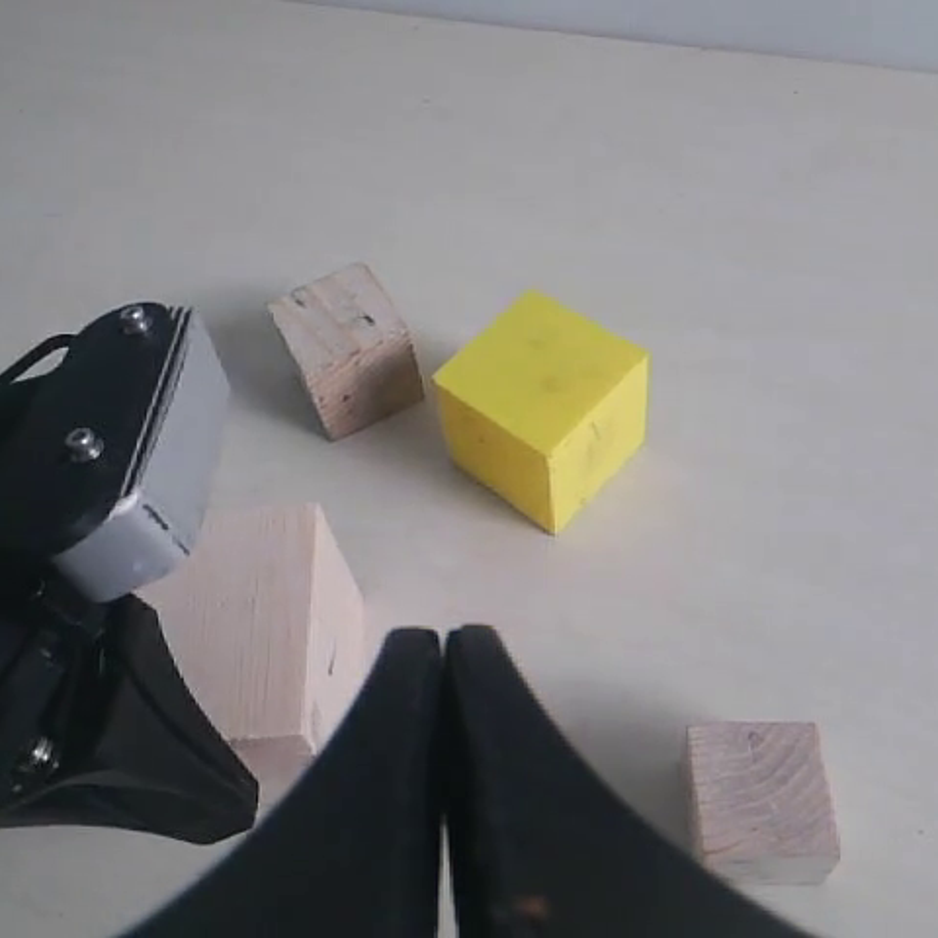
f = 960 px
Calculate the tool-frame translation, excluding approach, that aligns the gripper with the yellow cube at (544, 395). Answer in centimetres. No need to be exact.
4cm right, then 4cm down
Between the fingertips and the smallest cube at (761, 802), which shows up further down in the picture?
The smallest cube at (761, 802)
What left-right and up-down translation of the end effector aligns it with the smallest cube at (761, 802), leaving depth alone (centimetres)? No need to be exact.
10cm right, then 13cm down
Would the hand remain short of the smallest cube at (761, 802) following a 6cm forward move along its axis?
Yes
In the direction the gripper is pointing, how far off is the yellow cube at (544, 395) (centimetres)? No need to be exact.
24cm
